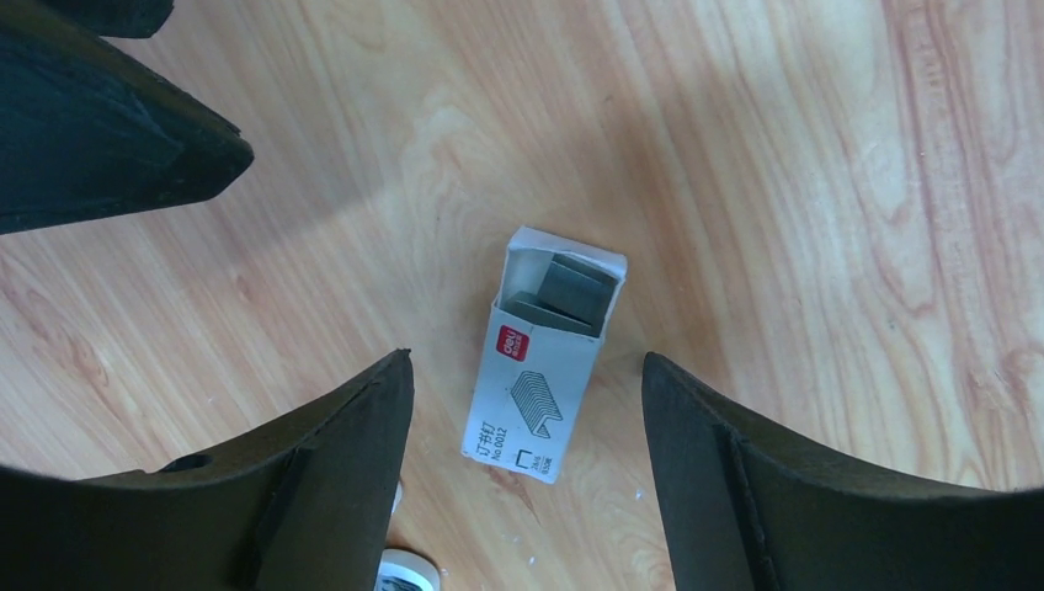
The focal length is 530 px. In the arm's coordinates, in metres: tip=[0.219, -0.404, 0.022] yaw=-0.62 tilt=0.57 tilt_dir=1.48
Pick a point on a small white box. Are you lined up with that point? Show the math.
Small white box: at (538, 357)
Going straight down, the gripper lands at: (526, 362)
Offset right in the picture ≈ 0.006 m
Offset up in the picture ≈ 0.008 m
Picture right, in the arm's axes = (cos(yaw), sin(yaw)) = (cos(-0.62), sin(-0.62)) = (0.814, -0.581)
Picture up, in the arm's axes = (-sin(yaw), cos(yaw)) = (0.581, 0.814)
Move = offset right × picture right + offset up × picture up = 0.006 × (0.814, -0.581) + 0.008 × (0.581, 0.814) = (0.010, 0.003) m
New position = tip + move = (0.219, -0.404) + (0.010, 0.003) = (0.229, -0.401) m
Distance to move = √(0.010² + 0.003²) = 0.010 m
Lined up (within 0.02 m)? 0.010 < 0.02, so yes
